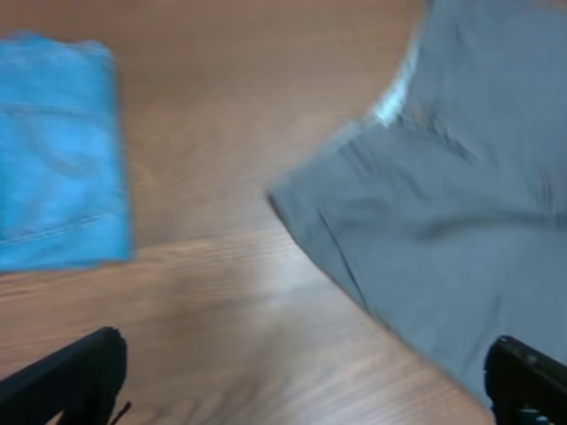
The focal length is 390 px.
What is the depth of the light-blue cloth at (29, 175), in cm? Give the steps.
Real size ≈ 23.3 cm
Endpoints: (29, 37), (29, 269)
Apparent size = 269 - 37 = 232 px
Depth = focal length × real size / apparent size = 390 × 23.3 / 232 = 39.2 cm
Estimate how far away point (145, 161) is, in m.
0.427
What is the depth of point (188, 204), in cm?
42.5
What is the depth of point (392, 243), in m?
0.447
